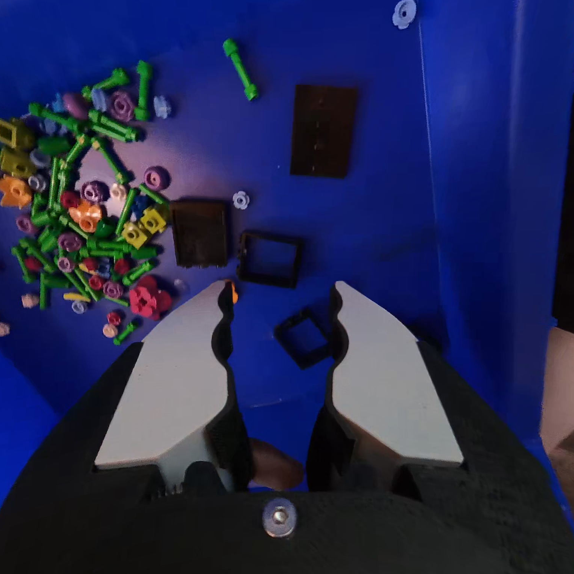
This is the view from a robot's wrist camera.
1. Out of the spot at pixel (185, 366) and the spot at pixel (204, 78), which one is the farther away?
The spot at pixel (204, 78)
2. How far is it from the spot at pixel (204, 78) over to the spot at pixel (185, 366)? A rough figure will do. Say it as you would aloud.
Eleven centimetres
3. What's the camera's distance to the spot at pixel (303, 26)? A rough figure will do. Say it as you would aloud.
Twelve centimetres
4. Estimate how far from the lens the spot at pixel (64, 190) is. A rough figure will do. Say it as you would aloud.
Fourteen centimetres
